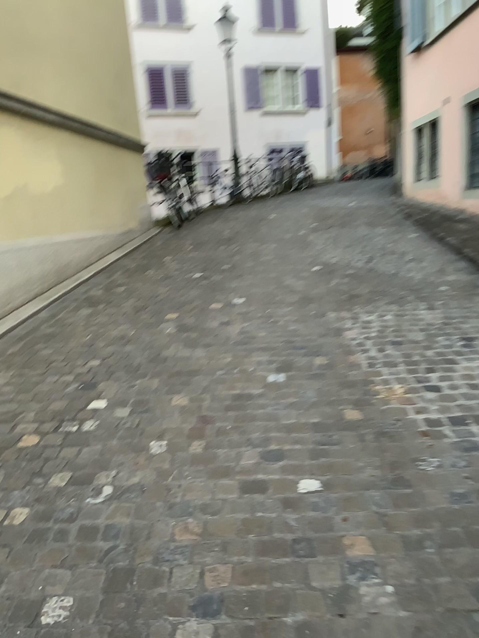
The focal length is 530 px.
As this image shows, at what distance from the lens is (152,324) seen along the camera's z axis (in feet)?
12.7

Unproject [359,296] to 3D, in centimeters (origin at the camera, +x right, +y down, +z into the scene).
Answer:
(97, -12, 425)

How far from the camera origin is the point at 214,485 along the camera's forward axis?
2.02 metres

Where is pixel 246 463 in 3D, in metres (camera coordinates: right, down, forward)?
(0.03, 0.62, 2.16)

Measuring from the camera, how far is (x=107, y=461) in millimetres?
2229

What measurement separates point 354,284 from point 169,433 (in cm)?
269

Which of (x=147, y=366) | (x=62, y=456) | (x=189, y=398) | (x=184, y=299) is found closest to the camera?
(x=62, y=456)

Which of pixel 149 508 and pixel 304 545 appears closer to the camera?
pixel 304 545

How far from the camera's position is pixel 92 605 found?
1.53 m

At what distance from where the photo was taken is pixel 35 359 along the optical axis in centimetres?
336

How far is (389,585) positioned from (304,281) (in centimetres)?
341

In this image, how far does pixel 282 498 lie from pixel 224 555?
0.33m

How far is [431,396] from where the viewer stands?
2.58 metres

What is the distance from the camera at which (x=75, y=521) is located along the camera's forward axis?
74.0 inches

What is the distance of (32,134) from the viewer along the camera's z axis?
15.1 ft

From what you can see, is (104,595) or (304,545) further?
(304,545)

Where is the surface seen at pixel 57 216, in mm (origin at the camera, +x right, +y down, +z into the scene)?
(-1692, -890, 4953)

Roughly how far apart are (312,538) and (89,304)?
126 inches

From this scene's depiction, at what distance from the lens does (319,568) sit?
161 centimetres

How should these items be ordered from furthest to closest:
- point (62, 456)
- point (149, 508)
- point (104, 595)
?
point (62, 456) > point (149, 508) > point (104, 595)

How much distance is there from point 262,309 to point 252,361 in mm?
988

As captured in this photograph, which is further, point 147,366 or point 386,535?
point 147,366

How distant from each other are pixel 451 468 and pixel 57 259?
3893mm
